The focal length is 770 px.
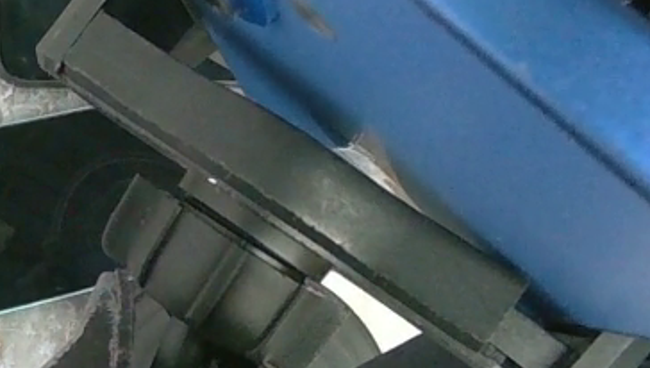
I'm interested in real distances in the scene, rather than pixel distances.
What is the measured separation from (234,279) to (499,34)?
57mm

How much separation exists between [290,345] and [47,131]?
8.32 inches

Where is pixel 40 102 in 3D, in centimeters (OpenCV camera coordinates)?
(-11.4, -3.3, 29.7)

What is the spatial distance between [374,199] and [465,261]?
14 mm

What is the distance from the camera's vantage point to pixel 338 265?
10.5 centimetres

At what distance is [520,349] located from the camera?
11.4 cm

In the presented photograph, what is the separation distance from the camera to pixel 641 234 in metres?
0.07

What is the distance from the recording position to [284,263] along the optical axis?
0.11m

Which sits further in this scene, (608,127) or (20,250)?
(20,250)

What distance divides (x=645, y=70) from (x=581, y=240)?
0.02 meters

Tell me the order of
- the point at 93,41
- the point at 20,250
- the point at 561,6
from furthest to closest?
the point at 20,250
the point at 93,41
the point at 561,6

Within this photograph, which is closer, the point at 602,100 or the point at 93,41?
the point at 602,100

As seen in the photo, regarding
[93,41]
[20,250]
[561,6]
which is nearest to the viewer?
[561,6]

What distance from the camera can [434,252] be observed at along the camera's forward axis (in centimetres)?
10.5

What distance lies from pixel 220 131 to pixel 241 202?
10 mm

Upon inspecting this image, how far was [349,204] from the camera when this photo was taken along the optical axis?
0.10 meters

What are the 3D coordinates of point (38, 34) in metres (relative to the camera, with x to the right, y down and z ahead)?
(-0.114, -0.060, 0.294)

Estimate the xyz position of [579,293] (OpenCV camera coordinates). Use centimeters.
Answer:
(2.9, 1.3, 9.8)

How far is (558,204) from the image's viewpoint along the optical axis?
7.9 centimetres

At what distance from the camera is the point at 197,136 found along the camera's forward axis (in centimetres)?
10.3

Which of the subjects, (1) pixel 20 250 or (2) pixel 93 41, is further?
(1) pixel 20 250

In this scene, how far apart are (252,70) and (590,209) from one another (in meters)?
0.05

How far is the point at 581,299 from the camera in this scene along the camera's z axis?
9.9 cm
